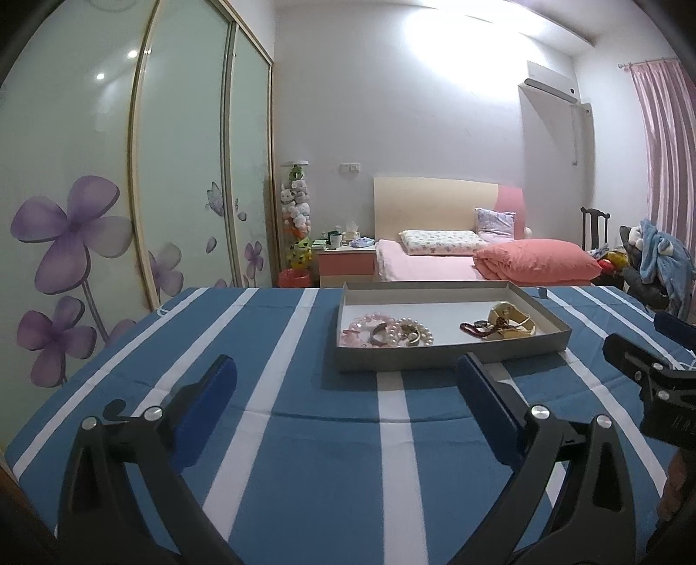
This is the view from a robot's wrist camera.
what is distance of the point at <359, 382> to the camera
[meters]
0.3
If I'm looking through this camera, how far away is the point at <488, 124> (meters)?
1.9
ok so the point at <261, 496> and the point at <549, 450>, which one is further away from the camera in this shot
point at <261, 496>
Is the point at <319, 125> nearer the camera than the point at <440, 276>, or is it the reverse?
point at <440, 276>
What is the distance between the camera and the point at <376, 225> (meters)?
2.3
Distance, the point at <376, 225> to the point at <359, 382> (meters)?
2.1
